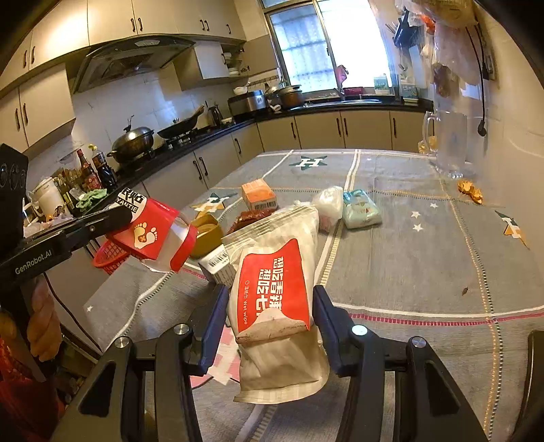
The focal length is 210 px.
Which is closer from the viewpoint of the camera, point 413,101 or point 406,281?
point 406,281

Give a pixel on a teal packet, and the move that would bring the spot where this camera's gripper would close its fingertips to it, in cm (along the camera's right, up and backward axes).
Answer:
(360, 209), offset (12.4, 7.1, -13.5)

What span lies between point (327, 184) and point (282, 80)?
198.1 cm

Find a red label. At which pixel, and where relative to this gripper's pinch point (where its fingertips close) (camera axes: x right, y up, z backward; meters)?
(272,299), offset (0.001, 0.004, 0.029)

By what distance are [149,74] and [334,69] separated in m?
1.72

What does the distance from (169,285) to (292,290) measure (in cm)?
22.5

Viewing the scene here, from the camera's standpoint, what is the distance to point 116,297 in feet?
0.86

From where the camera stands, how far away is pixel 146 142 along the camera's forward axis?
1.03m

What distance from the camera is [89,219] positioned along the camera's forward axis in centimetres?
12.2

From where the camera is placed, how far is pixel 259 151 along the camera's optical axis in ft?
5.62

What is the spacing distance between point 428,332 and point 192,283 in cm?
27.6

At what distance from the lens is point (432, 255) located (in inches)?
7.67

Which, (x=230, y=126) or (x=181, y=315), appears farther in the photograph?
(x=230, y=126)

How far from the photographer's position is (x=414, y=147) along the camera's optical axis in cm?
111.1

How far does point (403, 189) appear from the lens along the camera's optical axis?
0.32 metres

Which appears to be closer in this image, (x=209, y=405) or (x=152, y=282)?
(x=209, y=405)

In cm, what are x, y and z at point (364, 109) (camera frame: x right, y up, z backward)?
(67.7, 87.9, -115.2)

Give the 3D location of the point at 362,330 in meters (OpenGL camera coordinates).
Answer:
(0.039, -0.040, -0.074)

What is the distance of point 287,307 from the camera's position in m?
0.09
